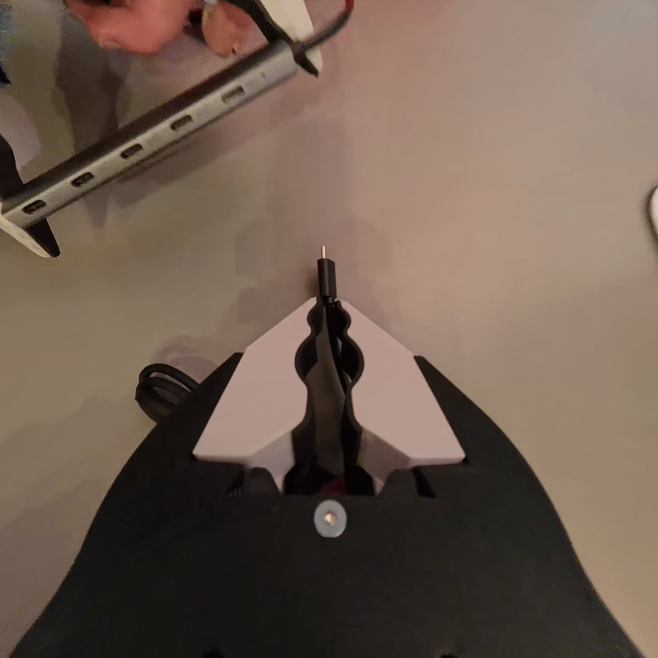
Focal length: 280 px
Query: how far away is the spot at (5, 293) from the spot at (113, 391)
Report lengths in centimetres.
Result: 8.2 centimetres
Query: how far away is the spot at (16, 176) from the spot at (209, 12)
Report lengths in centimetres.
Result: 11.0 centimetres
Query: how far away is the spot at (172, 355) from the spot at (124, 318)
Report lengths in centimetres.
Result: 3.4 centimetres
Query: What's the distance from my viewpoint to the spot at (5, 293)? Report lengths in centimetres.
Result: 15.1 centimetres
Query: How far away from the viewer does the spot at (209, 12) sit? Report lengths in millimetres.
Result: 125 millimetres
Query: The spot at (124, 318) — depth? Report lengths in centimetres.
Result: 15.3 centimetres
